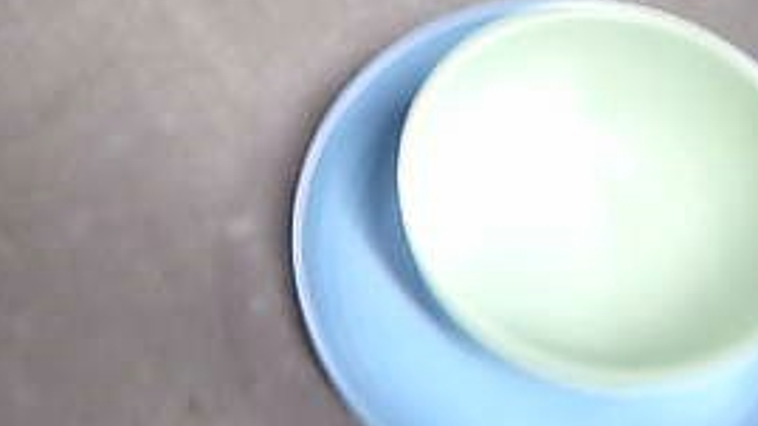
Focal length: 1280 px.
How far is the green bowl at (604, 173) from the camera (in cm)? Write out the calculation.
True size: about 12.9 cm
Opposite edges: (562, 7), (659, 378)
Apparent size = sqrt((659 - 562)^2 + (378 - 7)^2) = 383 px
Depth = focal length * true size / apparent size = 1280 * 12.9 / 383 = 43.1 cm
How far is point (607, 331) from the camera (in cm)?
43.7
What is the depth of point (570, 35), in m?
0.439
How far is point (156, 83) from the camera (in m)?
0.483
